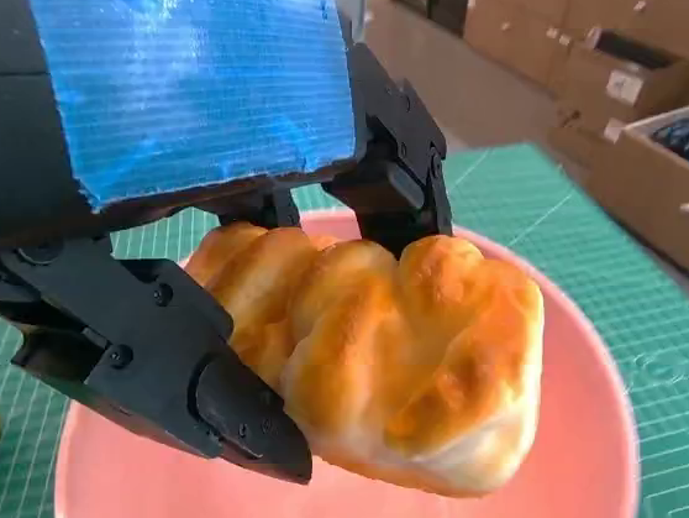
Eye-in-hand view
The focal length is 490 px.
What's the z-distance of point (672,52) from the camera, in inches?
Maybe 61 in.

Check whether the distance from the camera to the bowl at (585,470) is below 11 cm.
No.

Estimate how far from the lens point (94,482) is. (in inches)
Point (94,482) sits about 6 in away.

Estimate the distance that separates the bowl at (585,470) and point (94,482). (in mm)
About 168 mm apart.

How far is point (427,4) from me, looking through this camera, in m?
Somewhere near 2.78 m.

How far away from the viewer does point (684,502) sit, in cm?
Somewhere near 23 cm.

